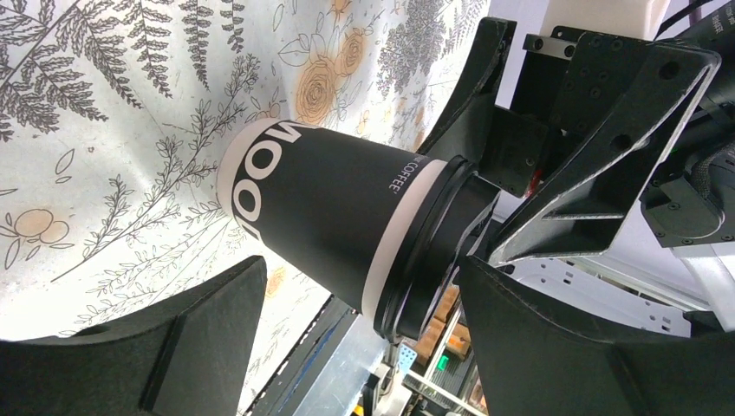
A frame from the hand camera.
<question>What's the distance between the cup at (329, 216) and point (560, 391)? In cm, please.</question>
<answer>About 10.5 centimeters.</answer>
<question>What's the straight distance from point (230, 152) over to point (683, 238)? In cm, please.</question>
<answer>About 31.5 centimeters.</answer>
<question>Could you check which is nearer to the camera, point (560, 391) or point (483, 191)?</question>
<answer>Point (560, 391).</answer>
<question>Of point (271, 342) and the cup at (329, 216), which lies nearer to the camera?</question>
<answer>The cup at (329, 216).</answer>
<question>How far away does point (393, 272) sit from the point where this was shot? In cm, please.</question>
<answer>About 14.1 centimeters.</answer>
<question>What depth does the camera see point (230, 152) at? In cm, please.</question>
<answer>About 18.3 centimeters.</answer>
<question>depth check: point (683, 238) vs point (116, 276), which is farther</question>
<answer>Point (683, 238).</answer>
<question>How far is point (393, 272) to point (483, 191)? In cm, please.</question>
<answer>About 5.0 centimeters.</answer>
